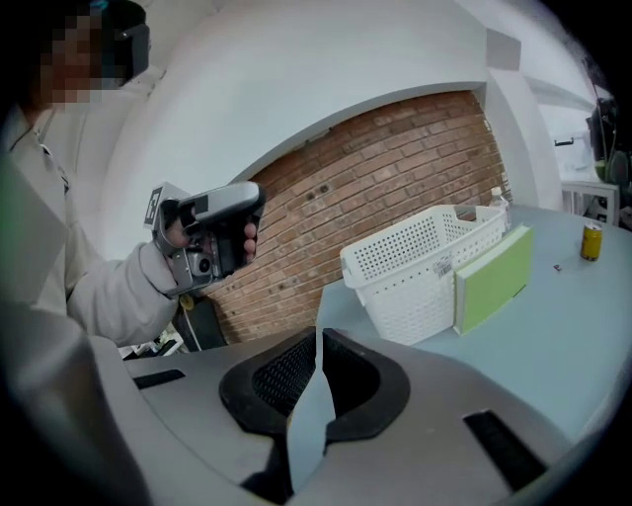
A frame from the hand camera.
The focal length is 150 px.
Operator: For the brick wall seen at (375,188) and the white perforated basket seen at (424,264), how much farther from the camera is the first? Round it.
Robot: roughly 43 cm
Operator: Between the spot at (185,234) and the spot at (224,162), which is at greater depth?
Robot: the spot at (224,162)
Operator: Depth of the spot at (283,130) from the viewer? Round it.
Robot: roughly 49 cm
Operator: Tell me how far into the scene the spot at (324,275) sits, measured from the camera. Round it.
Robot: roughly 81 cm
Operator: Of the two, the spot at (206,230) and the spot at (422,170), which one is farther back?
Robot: the spot at (422,170)
